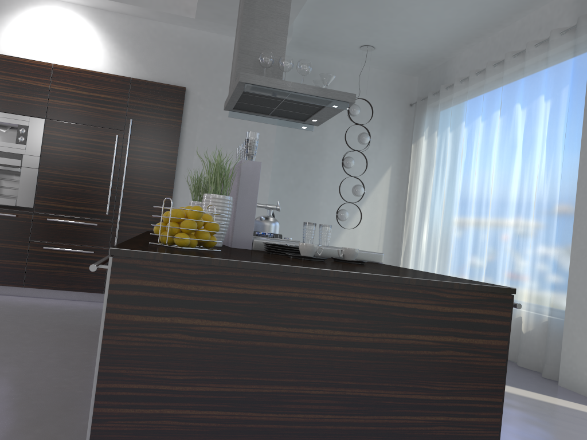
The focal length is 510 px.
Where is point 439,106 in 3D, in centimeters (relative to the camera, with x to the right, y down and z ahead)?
(188, -147, 657)

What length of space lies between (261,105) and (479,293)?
10.2 feet

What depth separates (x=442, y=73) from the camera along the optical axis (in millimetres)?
6817

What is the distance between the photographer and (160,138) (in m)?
5.69

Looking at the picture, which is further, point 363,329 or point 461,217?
point 461,217

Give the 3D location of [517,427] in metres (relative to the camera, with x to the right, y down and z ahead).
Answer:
(1.29, 1.19, 2.92)

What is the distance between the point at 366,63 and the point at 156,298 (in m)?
6.41

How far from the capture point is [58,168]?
5426 mm

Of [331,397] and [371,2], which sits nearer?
[331,397]

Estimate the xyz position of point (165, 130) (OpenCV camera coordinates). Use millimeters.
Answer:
(-1431, -1000, 5704)

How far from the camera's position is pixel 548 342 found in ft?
14.0

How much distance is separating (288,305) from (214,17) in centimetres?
474

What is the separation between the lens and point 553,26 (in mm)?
4862

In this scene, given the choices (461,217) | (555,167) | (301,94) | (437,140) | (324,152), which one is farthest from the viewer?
(324,152)

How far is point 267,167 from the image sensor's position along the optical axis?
605 centimetres

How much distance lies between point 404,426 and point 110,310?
3.12ft

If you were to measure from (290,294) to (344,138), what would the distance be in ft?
19.4

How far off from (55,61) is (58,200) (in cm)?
151

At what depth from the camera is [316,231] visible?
710cm

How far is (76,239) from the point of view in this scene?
215 inches

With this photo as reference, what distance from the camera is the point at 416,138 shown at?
713 cm

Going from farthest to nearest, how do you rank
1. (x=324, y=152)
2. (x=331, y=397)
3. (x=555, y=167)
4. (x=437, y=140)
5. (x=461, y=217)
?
(x=324, y=152) > (x=437, y=140) > (x=461, y=217) > (x=555, y=167) > (x=331, y=397)
